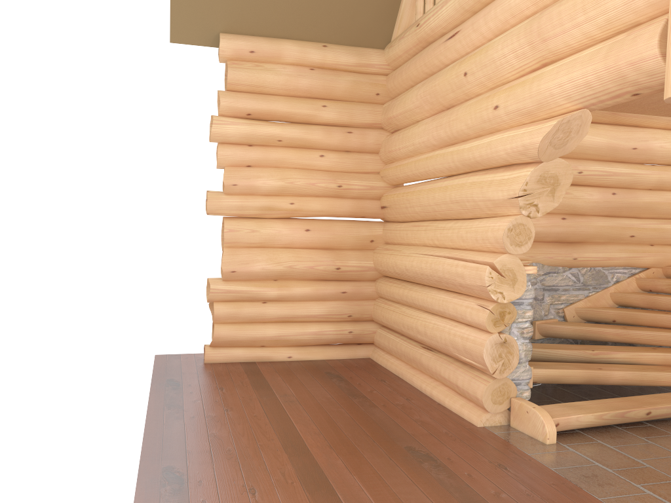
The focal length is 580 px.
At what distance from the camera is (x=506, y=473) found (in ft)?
14.3

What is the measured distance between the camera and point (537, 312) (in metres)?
6.97

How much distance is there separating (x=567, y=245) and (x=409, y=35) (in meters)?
3.25

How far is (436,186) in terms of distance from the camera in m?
6.59

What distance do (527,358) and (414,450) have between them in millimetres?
1547

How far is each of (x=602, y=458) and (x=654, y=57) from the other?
10.2 ft

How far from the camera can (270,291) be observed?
312 inches

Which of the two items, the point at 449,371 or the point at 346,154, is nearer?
the point at 449,371

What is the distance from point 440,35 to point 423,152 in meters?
1.36

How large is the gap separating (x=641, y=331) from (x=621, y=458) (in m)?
2.28

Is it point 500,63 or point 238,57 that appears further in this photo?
point 238,57

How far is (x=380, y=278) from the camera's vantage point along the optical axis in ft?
27.3

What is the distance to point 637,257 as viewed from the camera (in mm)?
7269

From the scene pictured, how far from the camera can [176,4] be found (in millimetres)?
7306

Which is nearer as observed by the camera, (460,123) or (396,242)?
(460,123)

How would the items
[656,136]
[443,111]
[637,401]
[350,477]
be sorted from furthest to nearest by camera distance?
1. [656,136]
2. [443,111]
3. [637,401]
4. [350,477]

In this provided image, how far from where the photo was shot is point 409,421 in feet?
18.2

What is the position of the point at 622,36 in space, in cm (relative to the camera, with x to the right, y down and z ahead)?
(190, -142, 385)

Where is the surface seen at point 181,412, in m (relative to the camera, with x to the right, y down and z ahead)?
(-1.50, 1.57, 5.65)

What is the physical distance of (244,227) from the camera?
7.85 metres

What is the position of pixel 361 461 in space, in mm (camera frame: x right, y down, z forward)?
(203, 1644, 4548)

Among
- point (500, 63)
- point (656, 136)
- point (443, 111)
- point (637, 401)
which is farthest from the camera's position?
point (656, 136)

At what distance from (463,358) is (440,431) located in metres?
0.82
